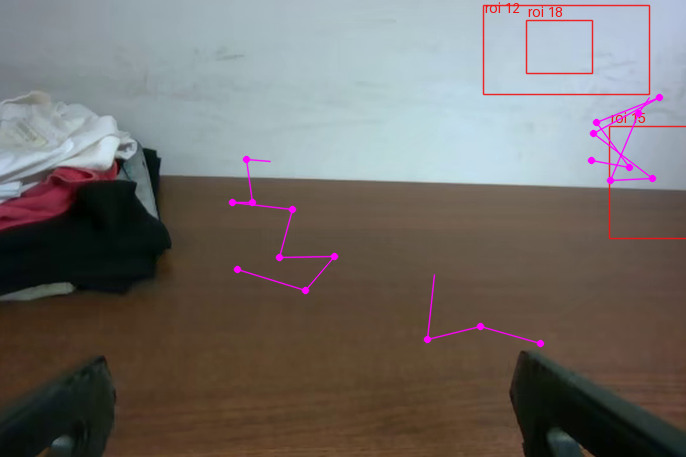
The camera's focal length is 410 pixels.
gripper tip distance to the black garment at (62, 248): 0.35 meters
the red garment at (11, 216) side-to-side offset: 0.28 meters to the left
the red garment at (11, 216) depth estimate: 0.38 meters
